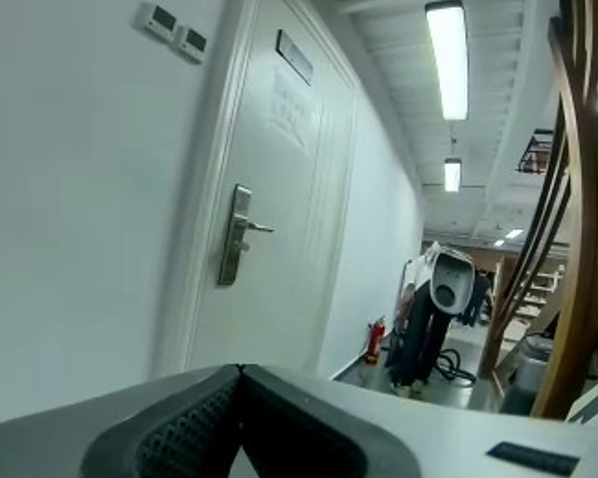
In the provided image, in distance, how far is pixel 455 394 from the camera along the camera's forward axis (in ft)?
8.123

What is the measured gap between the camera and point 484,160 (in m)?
3.884

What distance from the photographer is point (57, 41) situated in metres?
0.386

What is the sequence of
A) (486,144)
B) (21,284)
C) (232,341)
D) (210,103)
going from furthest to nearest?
(486,144) > (232,341) > (210,103) > (21,284)

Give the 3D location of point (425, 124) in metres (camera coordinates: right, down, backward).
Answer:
(1.636, -1.420, -3.332)

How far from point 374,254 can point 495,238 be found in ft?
12.677

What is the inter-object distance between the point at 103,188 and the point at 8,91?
30.9 centimetres

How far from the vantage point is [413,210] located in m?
4.674

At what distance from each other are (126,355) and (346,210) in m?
1.600

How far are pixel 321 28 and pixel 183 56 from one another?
108.3 cm

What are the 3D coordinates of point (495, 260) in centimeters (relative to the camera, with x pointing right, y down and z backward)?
(396.4, 42.2, -523.3)

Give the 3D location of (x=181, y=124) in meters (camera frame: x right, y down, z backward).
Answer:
(-0.334, -0.341, -0.723)

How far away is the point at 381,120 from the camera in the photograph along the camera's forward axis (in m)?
2.572

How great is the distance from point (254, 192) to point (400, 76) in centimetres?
235.4

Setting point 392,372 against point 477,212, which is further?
point 477,212

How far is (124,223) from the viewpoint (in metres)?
0.610

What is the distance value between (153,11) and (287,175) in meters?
0.839

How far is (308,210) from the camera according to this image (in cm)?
145.4

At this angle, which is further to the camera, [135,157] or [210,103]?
[210,103]

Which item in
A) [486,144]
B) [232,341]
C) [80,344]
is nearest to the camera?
[80,344]

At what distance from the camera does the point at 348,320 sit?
7.547 ft

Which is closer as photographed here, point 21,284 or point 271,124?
point 21,284

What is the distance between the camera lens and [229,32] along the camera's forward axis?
0.821 meters
